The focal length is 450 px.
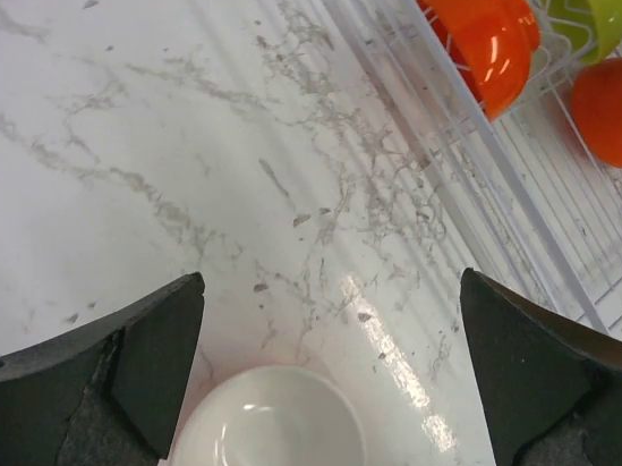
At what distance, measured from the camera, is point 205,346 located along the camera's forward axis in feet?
1.048

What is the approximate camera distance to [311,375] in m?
0.281

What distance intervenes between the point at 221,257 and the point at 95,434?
0.249 m

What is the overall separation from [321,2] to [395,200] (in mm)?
189

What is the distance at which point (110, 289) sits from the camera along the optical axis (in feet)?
1.020

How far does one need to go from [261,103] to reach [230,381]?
21.5 centimetres

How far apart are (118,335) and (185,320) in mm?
39

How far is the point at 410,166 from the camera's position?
0.385 meters

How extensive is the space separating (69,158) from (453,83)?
0.267 metres

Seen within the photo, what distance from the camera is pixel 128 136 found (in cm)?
33.1

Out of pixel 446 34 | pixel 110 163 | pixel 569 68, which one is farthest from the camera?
pixel 569 68

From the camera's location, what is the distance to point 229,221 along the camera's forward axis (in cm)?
33.8

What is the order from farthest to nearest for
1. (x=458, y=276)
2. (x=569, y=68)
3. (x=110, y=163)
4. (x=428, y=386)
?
(x=569, y=68)
(x=458, y=276)
(x=428, y=386)
(x=110, y=163)

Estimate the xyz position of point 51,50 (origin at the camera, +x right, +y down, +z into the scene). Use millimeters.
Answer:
(-188, -133, 328)

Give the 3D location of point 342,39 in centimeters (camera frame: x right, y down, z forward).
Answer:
(2.8, -17.2, 39.0)

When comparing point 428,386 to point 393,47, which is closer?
point 428,386

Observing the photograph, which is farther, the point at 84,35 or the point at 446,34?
the point at 84,35

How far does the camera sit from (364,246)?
14.23 inches

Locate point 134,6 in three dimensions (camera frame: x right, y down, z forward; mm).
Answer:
(-138, -177, 349)

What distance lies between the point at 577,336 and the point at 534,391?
0.015 meters

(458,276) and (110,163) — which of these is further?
(458,276)

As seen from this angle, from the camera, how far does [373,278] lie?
14.13 inches

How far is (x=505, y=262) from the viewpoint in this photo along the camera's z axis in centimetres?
39.3
